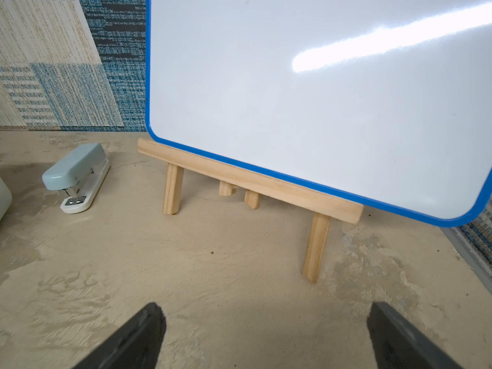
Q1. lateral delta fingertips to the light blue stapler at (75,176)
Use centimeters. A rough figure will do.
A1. 23 to the left

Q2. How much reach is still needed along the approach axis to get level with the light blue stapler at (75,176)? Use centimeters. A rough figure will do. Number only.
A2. 17

